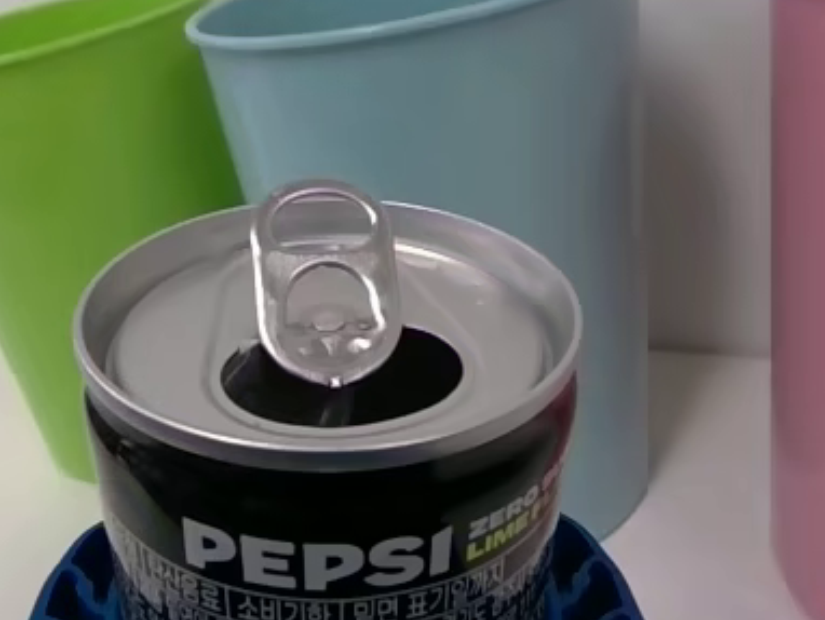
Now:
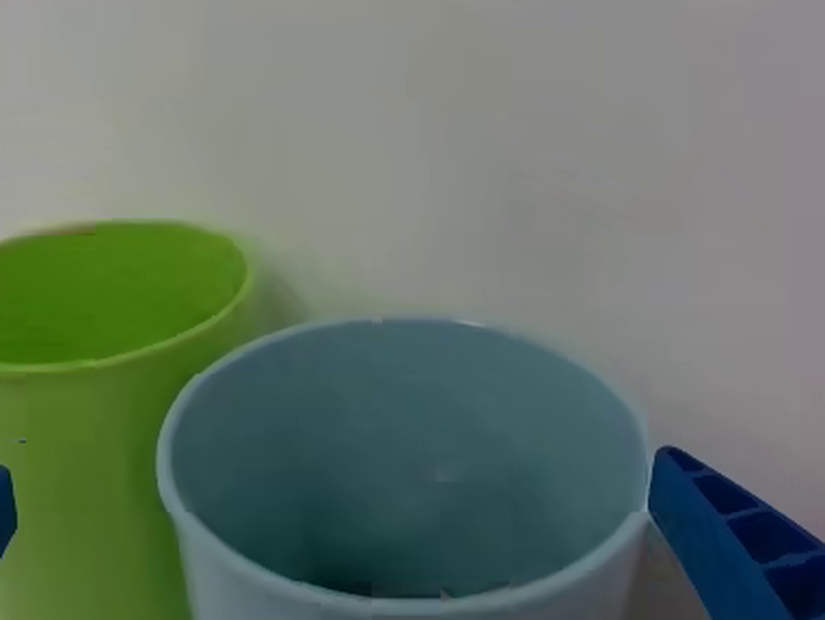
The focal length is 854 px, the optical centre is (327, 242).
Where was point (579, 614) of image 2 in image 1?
[608, 13]
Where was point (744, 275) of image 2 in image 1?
out of view
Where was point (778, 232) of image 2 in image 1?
out of view
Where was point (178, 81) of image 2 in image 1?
out of view
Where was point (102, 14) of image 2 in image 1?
out of view
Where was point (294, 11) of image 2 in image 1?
out of view
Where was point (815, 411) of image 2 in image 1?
out of view
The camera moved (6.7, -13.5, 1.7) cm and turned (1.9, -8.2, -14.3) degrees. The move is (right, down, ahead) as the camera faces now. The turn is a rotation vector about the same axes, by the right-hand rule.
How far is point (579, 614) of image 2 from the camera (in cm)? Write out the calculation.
In image 1: (608, 13)
Lens distortion: small
With the camera's turn undone = (608, 13) rotated by (-1.9, 8.2, 14.3) degrees = (796, 125)
Parallax in y = 125 − 614 = -489 px
Pixels from centre = 125 − 242 = -117 px
Depth = (focal length × move down − pixels from centre × move ahead) ÷ parallax = (854 × (-13.5) − (-117) × 1.7) ÷ (-489) = (-11529 − (-198.9)) ÷ (-489) = -11330.1 ÷ (-489) = 23.2 cm
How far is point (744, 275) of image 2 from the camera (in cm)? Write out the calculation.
In image 1: out of view, so can't triangulate
Depth ≈ 29.9 cm
